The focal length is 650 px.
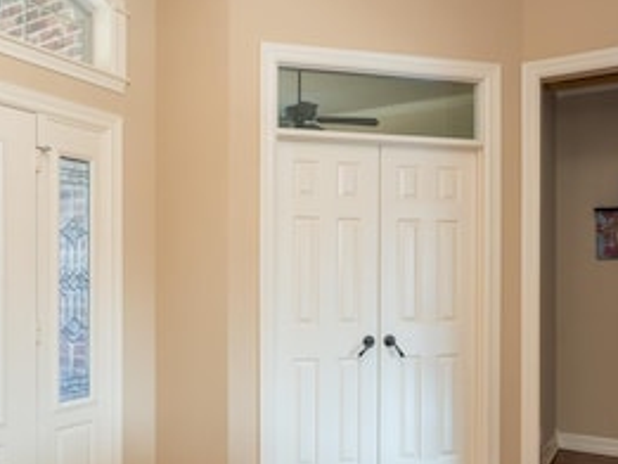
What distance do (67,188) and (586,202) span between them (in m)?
3.78

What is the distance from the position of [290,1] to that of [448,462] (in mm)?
2831

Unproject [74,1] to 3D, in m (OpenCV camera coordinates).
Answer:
(-1.26, -1.23, 3.54)

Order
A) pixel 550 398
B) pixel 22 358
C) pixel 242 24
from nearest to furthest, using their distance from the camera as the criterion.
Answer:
pixel 22 358, pixel 242 24, pixel 550 398

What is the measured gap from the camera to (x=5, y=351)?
2.94 meters

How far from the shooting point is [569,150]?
5125 millimetres

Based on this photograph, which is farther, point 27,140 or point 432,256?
point 432,256

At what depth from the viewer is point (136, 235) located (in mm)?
3679

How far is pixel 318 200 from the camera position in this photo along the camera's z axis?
3717mm

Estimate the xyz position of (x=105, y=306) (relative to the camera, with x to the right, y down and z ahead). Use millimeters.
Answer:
(-1104, 412, 3477)

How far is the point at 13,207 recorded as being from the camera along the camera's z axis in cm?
301

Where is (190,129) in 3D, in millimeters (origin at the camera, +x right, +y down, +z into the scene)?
(-671, -569, 3692)

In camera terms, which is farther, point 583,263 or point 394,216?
point 583,263

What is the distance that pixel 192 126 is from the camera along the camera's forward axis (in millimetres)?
3683

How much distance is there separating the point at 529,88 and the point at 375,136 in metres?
0.99

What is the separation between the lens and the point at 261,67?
3585mm

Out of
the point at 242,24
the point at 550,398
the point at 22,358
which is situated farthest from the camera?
the point at 550,398

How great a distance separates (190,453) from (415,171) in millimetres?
2081

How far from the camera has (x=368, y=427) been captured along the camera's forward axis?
3748mm

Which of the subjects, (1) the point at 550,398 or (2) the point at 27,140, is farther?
(1) the point at 550,398

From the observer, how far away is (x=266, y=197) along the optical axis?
11.6ft

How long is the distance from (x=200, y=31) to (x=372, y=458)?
104 inches

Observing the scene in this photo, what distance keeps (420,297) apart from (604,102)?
94.4 inches
